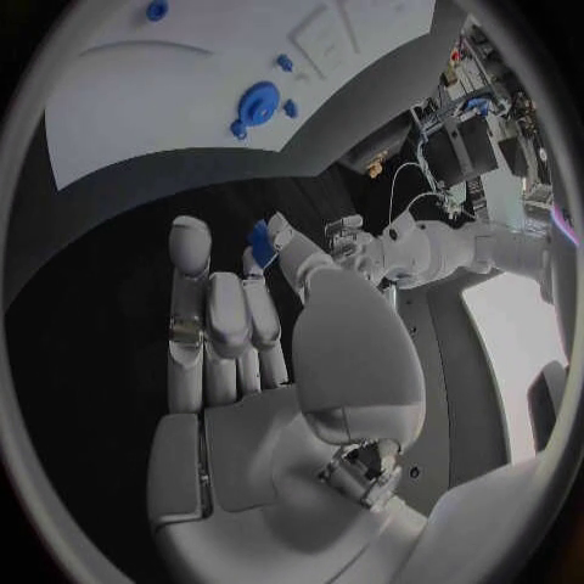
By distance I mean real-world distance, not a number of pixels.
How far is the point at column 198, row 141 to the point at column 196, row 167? around 5.8 cm
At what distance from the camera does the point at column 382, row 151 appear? around 118.9 cm
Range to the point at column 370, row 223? around 234.9 cm
